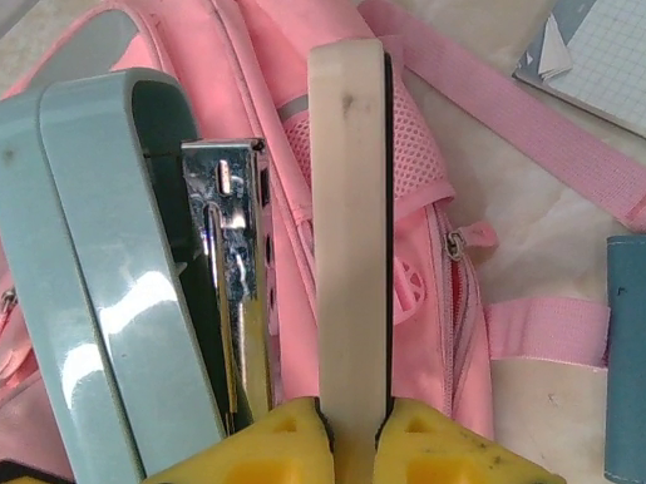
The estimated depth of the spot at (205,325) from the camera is 9.2 cm.
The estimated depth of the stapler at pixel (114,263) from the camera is 8.3 cm.
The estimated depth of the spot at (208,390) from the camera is 8.6 cm.
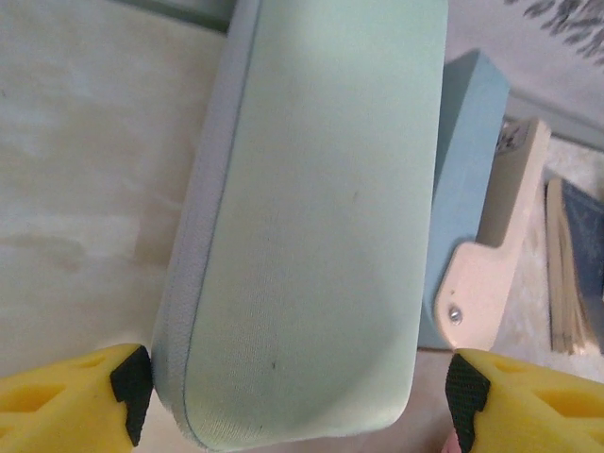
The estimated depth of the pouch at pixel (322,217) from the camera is 9.0 cm.
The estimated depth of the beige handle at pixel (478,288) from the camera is 14.8 cm.
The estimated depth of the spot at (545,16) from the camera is 21.3 cm.
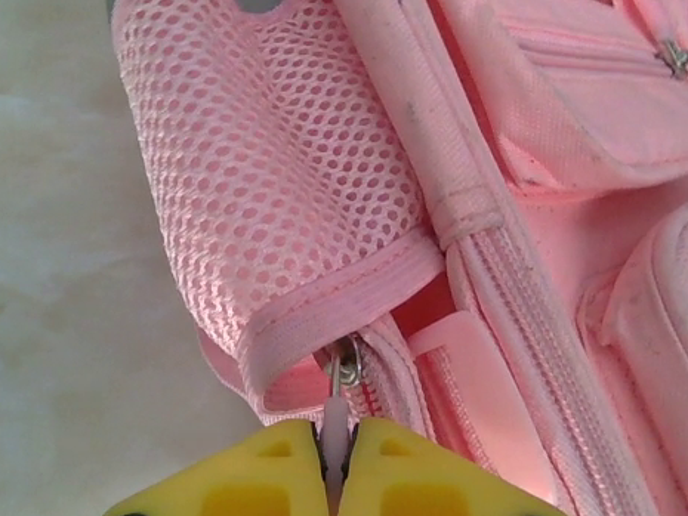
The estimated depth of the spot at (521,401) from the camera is 10.0 cm.
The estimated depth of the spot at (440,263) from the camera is 10.7 cm.
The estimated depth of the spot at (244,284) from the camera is 9.8 cm.
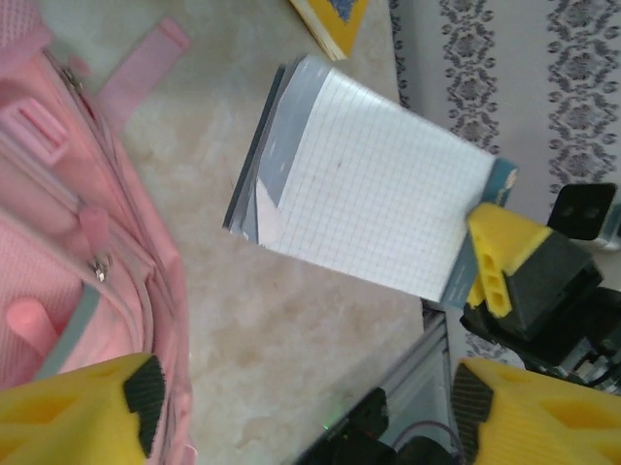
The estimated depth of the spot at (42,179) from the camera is 19.2 cm.
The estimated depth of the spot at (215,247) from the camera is 34.6 cm.
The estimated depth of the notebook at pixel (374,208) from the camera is 20.0 cm.
